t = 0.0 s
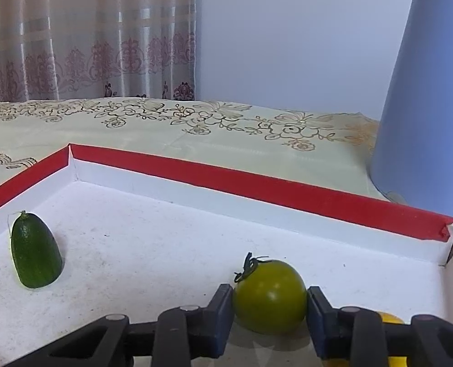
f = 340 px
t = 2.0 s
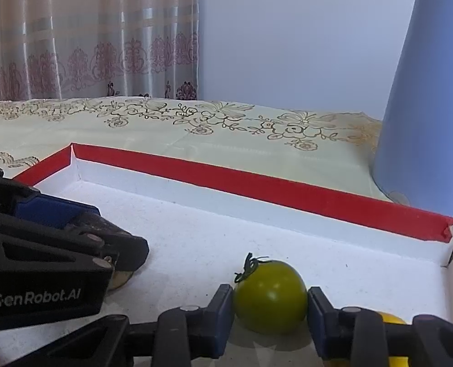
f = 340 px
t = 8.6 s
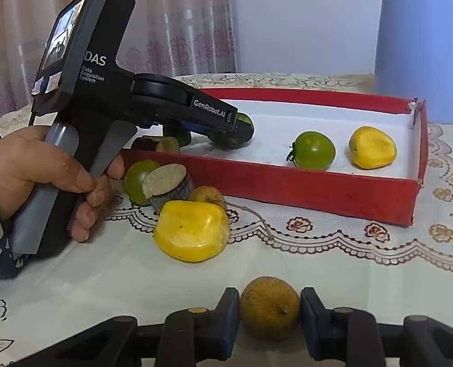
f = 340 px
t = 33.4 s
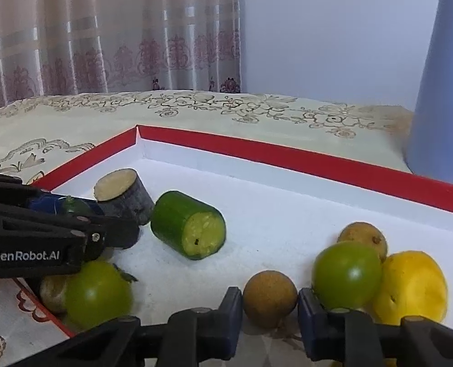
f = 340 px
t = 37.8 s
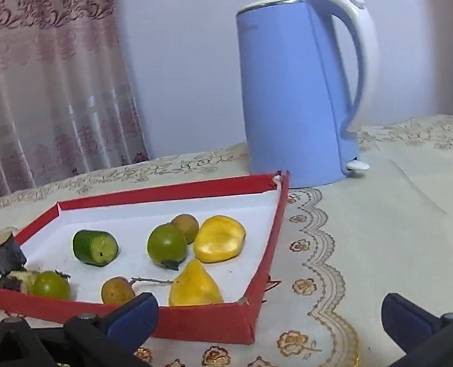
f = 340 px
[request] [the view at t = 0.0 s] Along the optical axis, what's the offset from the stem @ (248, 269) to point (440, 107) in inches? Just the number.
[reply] 3.0
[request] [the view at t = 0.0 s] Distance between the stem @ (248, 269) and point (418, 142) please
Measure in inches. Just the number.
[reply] 7.3
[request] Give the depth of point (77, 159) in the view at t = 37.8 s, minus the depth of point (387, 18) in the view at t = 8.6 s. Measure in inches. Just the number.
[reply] 35.4
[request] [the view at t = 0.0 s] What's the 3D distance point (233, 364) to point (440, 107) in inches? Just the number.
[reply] 8.9
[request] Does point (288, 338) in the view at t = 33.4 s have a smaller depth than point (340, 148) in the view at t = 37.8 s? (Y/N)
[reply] Y
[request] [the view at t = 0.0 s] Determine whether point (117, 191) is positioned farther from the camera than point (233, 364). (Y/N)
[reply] Y
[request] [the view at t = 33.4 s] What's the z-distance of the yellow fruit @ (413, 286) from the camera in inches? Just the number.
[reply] 5.2
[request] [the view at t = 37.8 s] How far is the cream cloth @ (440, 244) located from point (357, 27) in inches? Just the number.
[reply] 8.9
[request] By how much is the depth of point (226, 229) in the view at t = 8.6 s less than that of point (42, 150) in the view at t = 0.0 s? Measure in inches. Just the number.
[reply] 6.1
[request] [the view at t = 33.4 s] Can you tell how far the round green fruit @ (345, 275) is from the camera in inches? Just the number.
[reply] 5.5
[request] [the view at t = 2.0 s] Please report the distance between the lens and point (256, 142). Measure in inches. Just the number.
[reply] 14.6
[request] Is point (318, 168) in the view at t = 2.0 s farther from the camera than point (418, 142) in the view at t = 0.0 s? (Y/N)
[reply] Y
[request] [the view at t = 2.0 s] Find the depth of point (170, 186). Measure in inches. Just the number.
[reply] 9.8
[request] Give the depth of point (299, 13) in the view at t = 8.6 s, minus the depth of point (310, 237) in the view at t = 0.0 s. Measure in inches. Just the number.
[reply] 36.3
